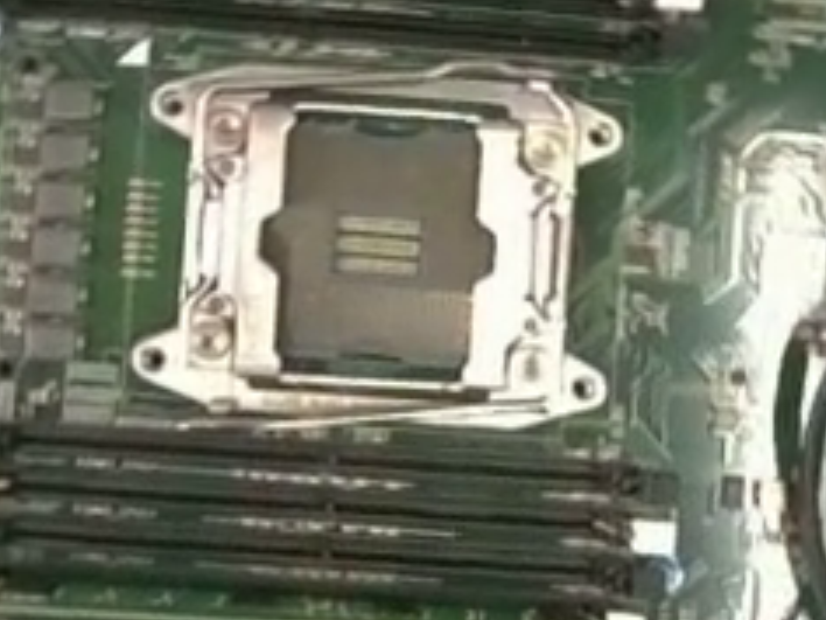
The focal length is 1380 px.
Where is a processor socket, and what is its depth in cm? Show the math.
Position in the image: (376, 218)
Endpoints: (188, 238), (569, 254)
Apparent size = √((569 - 188)² + (254 - 238)²) = 381 px
Physical size ≈ 8.3 cm
Distance from the camera = focal length × physical size / apparent size = 1380 × 8.3 / 381 = 30.1 cm
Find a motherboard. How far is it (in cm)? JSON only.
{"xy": [243, 271], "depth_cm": 29.7}
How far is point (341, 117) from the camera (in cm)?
30.0
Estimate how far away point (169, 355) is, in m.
0.300
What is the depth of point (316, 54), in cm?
30.5
